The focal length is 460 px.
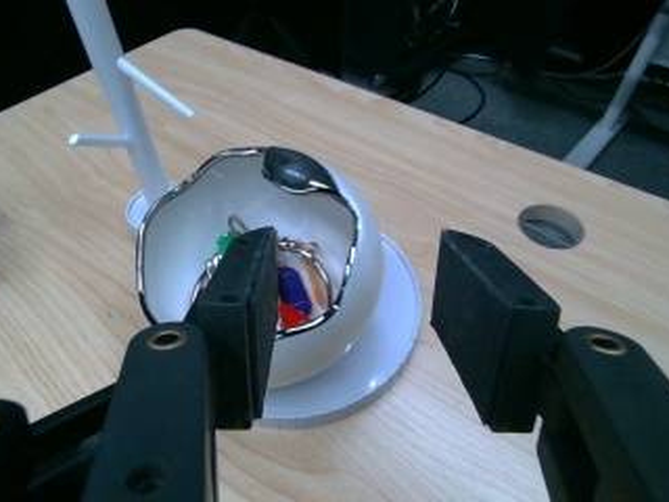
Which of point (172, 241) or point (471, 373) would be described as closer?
point (471, 373)

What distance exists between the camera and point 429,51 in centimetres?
168.2

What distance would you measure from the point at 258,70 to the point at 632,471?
0.558 m

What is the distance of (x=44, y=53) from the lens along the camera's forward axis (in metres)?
0.951

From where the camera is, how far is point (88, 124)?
47.1 cm

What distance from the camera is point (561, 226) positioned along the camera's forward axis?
38.3 cm

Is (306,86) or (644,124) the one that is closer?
(306,86)

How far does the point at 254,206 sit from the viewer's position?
301mm

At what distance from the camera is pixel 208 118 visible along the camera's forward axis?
0.475 metres

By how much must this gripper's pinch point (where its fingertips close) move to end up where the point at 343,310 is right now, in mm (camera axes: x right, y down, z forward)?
(-1, 21, 97)

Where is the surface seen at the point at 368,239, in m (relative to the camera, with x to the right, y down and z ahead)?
(0.017, -0.006, 0.223)

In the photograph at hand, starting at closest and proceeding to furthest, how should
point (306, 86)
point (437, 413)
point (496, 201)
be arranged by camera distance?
point (437, 413) < point (496, 201) < point (306, 86)

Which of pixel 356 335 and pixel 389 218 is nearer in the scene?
pixel 356 335

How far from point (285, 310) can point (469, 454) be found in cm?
13.2

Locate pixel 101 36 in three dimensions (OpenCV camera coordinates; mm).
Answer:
(-135, -124, 256)

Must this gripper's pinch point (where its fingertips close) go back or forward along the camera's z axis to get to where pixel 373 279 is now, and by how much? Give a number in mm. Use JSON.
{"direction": "forward", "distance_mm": 112}

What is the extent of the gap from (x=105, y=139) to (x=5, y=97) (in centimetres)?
87.0

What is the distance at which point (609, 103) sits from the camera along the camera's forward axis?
166.5 centimetres

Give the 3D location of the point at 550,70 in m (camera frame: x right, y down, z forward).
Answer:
(0.851, -0.713, 1.808)

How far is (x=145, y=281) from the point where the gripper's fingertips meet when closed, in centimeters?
17.0

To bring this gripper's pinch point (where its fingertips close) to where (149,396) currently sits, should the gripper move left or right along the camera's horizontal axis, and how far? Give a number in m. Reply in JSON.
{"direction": "left", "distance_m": 0.029}

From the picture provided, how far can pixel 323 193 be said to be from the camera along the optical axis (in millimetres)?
223

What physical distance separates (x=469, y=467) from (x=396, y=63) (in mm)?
1591

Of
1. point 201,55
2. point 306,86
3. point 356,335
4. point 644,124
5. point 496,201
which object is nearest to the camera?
point 356,335

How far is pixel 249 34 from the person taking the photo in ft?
4.778

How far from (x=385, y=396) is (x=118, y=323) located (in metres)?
0.188

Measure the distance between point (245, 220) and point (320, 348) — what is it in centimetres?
12.2
